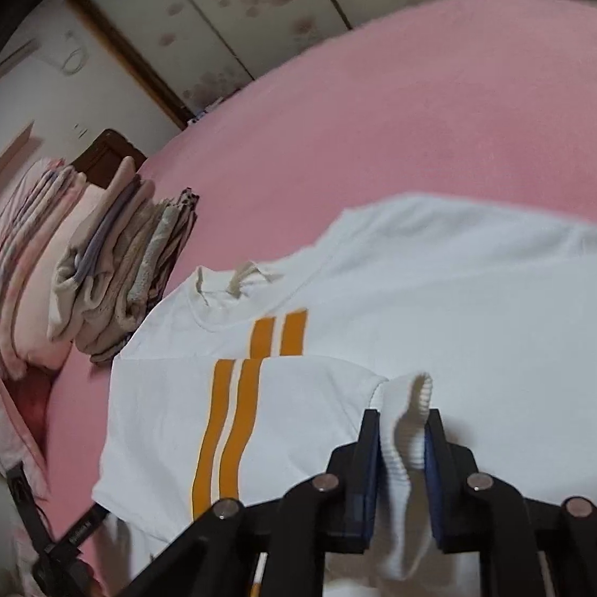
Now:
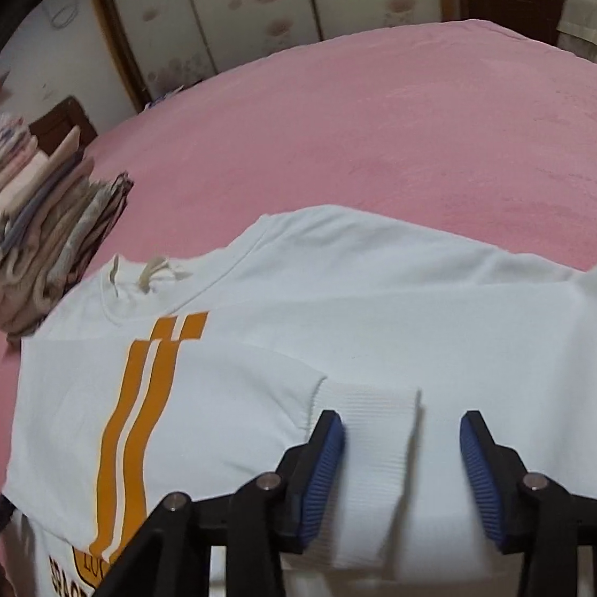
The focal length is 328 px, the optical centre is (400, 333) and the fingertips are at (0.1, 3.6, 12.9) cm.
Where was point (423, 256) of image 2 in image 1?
[506, 237]
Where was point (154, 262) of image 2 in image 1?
[242, 267]
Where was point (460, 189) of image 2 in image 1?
[530, 164]
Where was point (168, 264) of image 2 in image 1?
[257, 268]
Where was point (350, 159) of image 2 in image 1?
[417, 145]
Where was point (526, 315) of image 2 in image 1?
out of view
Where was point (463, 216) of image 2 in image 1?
[537, 189]
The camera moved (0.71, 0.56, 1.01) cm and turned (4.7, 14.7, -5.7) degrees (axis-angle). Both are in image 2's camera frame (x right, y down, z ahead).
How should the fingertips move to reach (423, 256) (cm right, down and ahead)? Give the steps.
Match in image 1: (506, 237)
Lens distortion: too large to triangulate
Depth ≈ 17.0 cm
Right of the camera = (x - centre x) * depth / focal length = (423 - 400) * 17.0 / 328 = 1.2 cm
Down from the camera = (y - centre y) * depth / focal length = (256 - 333) * 17.0 / 328 = -4.0 cm
Offset = (right, down, depth) - fingertips = (1.2, -4.0, 17.0) - (0.1, 3.6, 12.9) = (1.1, -7.6, 4.1) cm
Would closing now pinch that exact spot? no
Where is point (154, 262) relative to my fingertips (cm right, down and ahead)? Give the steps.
Match in image 1: (242, 267)
Lens distortion: too large to triangulate
Depth ≈ 19.9 cm
Right of the camera ≈ -19.3 cm
Down from the camera ≈ -5.6 cm
Offset = (right, down, depth) - fingertips = (-19.3, -5.6, 19.9) - (0.1, 3.6, 12.9) = (-19.4, -9.2, 7.0) cm
Would closing now pinch that exact spot? no
